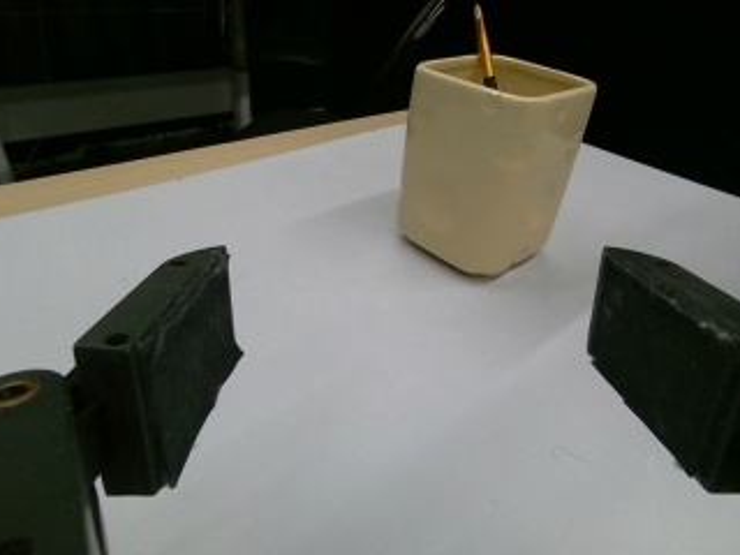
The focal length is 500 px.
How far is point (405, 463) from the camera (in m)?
0.195
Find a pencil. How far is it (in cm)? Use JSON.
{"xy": [486, 63], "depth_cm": 30.5}
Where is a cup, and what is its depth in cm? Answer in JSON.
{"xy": [493, 139], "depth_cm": 25.1}
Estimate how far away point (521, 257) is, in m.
0.309
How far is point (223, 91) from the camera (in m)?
1.631
